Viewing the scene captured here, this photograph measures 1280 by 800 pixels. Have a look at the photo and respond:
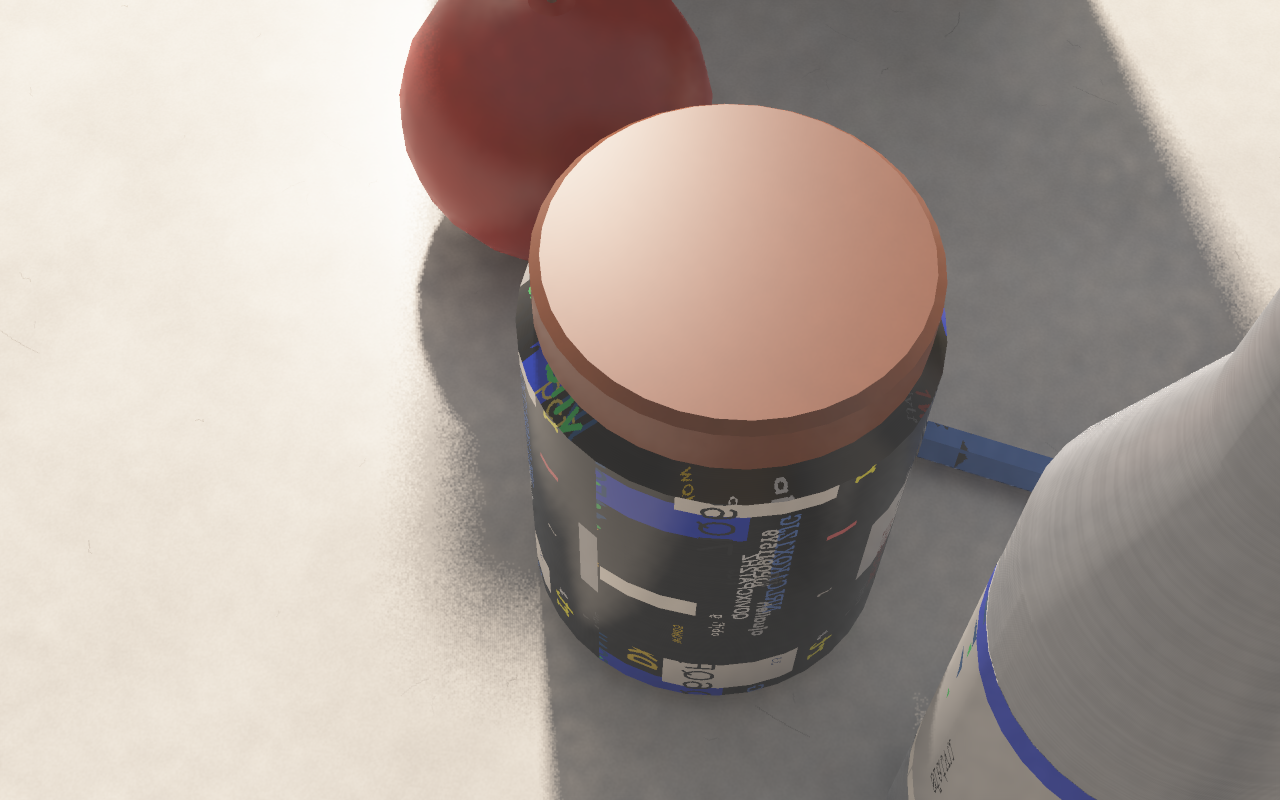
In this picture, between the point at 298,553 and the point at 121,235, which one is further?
the point at 121,235

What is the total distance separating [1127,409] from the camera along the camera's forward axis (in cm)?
21.5

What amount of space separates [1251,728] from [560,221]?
0.477 feet

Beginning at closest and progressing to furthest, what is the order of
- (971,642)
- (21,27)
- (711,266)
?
(971,642), (711,266), (21,27)

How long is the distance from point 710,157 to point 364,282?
0.16 m

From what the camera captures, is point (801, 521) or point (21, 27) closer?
point (801, 521)

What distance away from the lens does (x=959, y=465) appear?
0.38 meters

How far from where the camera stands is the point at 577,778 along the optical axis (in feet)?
1.11

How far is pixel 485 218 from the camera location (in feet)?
1.24

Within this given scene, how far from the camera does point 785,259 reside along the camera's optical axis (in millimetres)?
273

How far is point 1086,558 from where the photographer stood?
0.20 metres

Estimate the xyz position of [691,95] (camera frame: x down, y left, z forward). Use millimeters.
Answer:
(-76, -13, 378)

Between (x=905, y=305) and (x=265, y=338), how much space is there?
0.654 feet

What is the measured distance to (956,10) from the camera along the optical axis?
47.4 centimetres

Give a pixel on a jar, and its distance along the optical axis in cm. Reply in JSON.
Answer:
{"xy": [724, 389], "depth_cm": 25.8}

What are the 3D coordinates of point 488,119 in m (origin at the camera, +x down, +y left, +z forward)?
(-0.067, 0.036, 0.362)

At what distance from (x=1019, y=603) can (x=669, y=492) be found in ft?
0.24

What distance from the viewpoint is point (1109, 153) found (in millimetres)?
443
